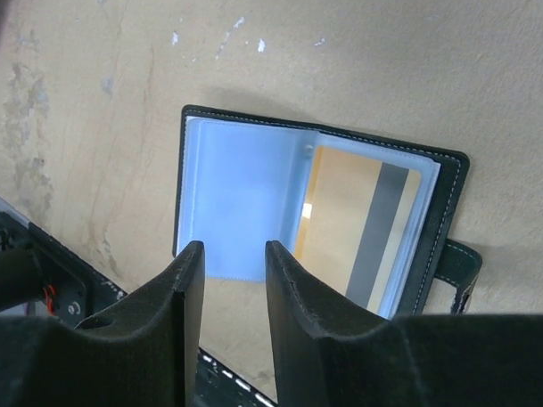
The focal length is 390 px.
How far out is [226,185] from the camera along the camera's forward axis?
0.219 m

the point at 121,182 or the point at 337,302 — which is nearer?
the point at 337,302

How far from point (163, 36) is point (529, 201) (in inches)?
9.29

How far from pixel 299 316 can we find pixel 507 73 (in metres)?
0.151

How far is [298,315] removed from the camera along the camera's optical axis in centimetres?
7.9

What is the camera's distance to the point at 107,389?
4.8 cm

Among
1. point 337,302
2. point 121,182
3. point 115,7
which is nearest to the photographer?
point 337,302

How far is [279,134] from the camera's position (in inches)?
8.29

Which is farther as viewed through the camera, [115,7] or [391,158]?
[115,7]

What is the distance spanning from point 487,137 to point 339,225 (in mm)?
79

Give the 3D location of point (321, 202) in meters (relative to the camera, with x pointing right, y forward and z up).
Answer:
(0.026, 0.214, 0.000)

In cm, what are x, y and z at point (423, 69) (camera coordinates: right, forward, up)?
(7.0, 18.5, 6.2)

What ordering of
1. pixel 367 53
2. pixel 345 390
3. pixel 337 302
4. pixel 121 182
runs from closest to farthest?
pixel 345 390 → pixel 337 302 → pixel 367 53 → pixel 121 182

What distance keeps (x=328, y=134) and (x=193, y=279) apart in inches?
5.02

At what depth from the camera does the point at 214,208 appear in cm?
22.4

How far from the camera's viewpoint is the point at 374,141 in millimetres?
198

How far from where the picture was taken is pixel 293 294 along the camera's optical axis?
0.303 feet

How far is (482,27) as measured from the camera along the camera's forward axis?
17.1 cm

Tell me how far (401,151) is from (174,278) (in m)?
0.130

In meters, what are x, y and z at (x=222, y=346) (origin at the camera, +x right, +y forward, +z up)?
(-0.038, 0.295, -0.111)

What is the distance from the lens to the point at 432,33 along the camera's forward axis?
0.180 metres

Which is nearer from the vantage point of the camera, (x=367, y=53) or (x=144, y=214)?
(x=367, y=53)

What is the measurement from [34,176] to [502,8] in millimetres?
429
